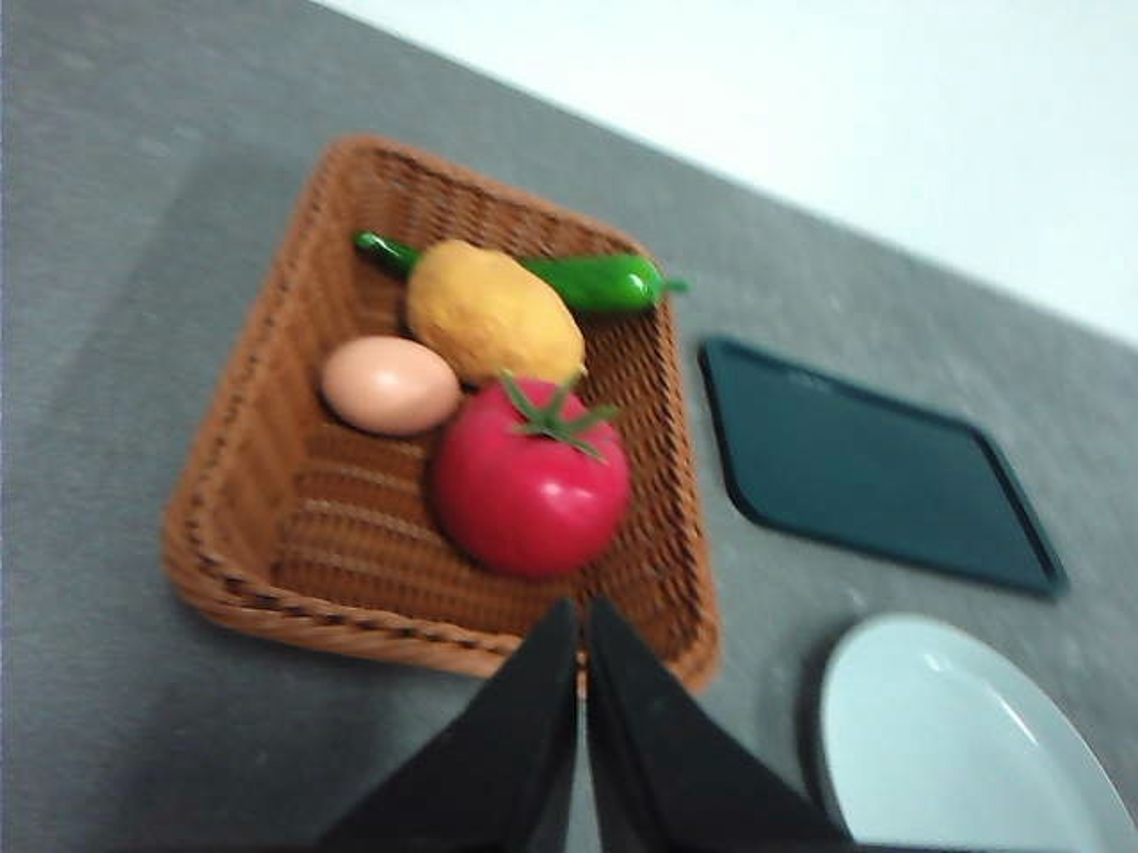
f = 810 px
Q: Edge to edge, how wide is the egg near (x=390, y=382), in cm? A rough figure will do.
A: 6 cm
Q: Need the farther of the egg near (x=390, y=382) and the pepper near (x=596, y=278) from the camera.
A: the pepper
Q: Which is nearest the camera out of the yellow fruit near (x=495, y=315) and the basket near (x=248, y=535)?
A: the basket
